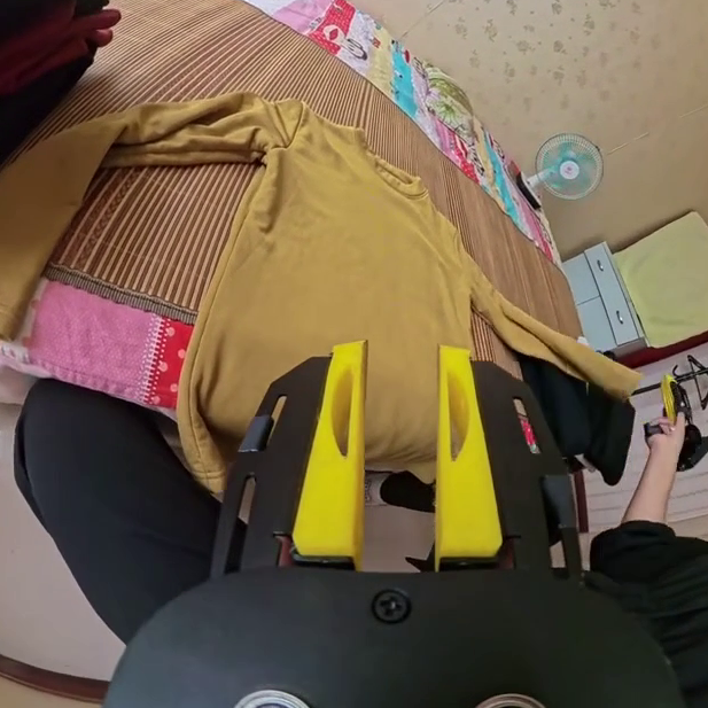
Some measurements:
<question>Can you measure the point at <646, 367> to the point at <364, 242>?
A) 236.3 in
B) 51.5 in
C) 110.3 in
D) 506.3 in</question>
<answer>C</answer>
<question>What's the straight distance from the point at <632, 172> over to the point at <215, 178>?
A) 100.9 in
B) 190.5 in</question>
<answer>A</answer>
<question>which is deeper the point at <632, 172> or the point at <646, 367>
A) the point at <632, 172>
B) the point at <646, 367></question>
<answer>B</answer>
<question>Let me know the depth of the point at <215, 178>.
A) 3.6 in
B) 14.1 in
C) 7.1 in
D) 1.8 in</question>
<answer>B</answer>
